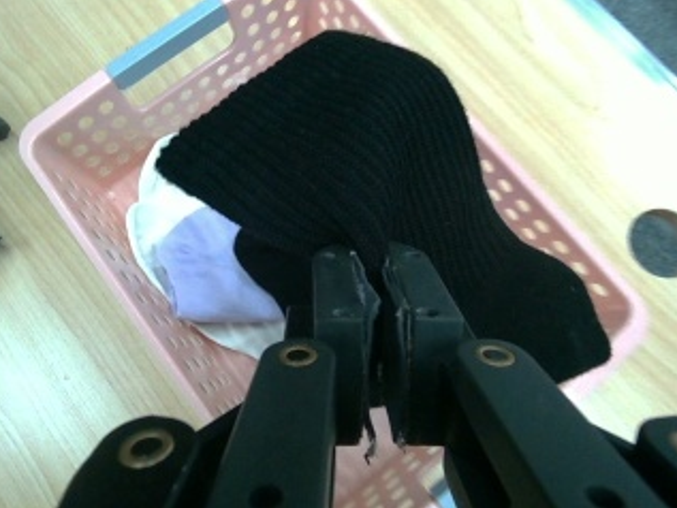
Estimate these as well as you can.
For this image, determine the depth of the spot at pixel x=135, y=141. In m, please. Depth: 0.312 m.
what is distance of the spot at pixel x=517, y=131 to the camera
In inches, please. It's about 13.6 in away.
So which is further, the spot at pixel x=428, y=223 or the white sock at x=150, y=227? The white sock at x=150, y=227 sits farther back.
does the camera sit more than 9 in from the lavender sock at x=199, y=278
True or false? True.
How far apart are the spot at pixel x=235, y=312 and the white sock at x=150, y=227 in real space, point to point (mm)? I get 85 mm.
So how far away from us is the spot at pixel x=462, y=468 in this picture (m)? Roughly 0.070 m.
